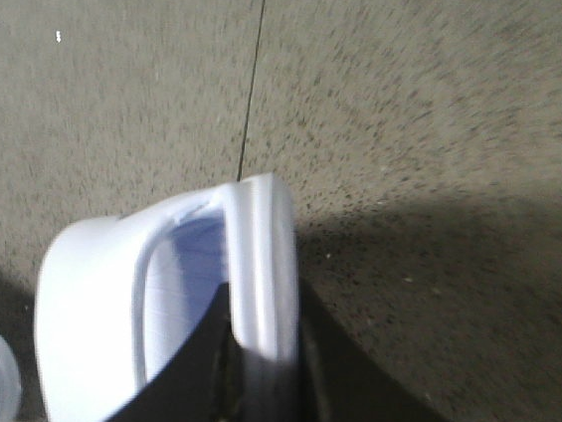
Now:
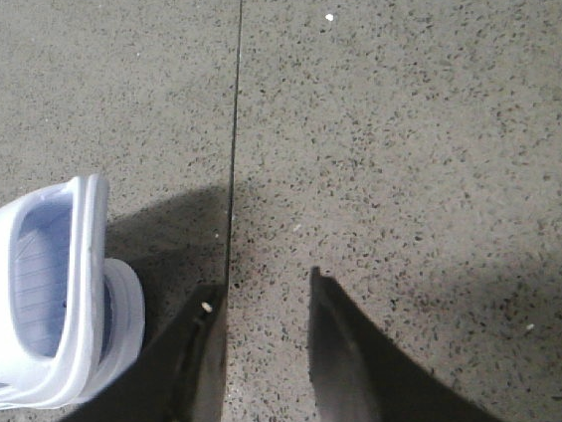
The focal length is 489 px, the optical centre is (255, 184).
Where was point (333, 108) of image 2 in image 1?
[329, 178]
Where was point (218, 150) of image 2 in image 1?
hidden
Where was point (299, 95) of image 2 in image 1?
[300, 156]
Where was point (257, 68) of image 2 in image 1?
[264, 119]
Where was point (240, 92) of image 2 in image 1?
[246, 141]
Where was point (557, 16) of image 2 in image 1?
[545, 129]
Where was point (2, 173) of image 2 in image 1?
[24, 176]
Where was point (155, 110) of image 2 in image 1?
[167, 143]
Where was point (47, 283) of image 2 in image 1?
hidden
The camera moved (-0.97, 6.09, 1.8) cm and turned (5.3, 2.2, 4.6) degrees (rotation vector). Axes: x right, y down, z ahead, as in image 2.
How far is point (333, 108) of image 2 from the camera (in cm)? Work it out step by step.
In image 1: (329, 178)
Lens distortion: small
Corrected for the turn = (329, 178) rotated by (-5.3, -2.2, -4.6) degrees = (311, 218)
Parallax in y = 218 - 108 = 110 px
Pixels from centre = 218 - 184 = 34 px
Depth = (focal length * move down - pixels from centre * move ahead) / parallax = (489 * 6.09 - 34 * 1.8) / 110 = (2978.01 - 61.2) / 110 = 2916.81 / 110 = 26.5 cm
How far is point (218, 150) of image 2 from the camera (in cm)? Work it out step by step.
In image 1: hidden, so can't triangulate
Estimated depth: about 30.2 cm
